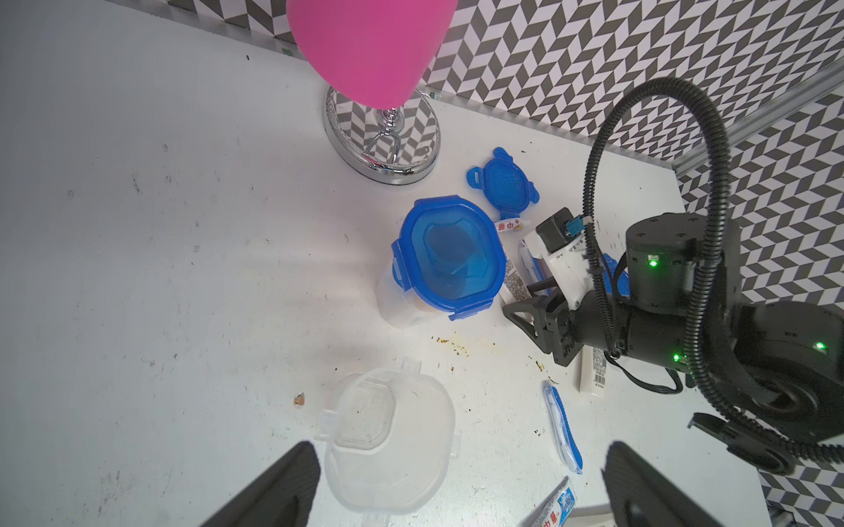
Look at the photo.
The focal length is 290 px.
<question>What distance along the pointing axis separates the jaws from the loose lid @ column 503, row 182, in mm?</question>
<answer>About 407 mm along the axis.</answer>
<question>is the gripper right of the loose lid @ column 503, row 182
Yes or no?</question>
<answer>No.</answer>
